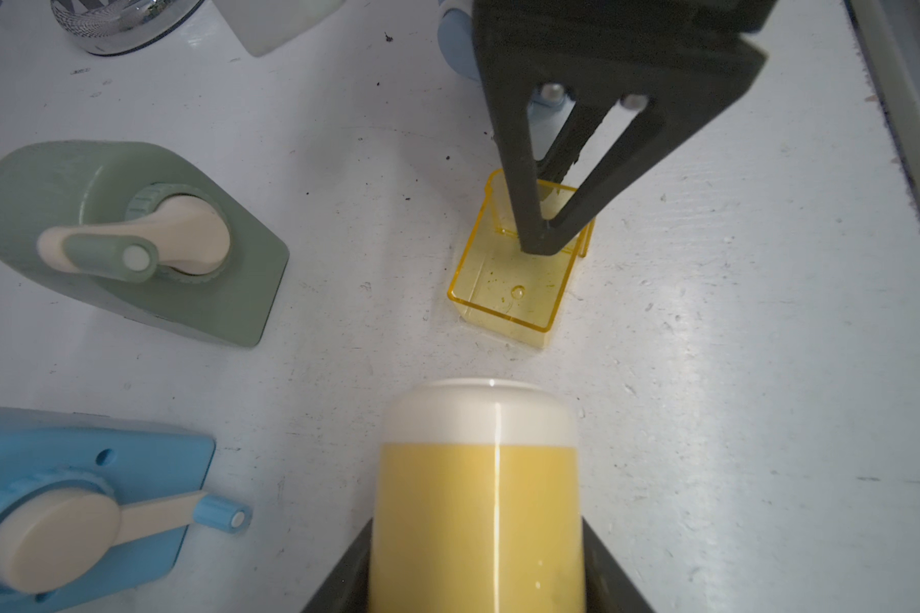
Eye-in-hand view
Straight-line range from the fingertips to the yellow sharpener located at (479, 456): 0.04 m.
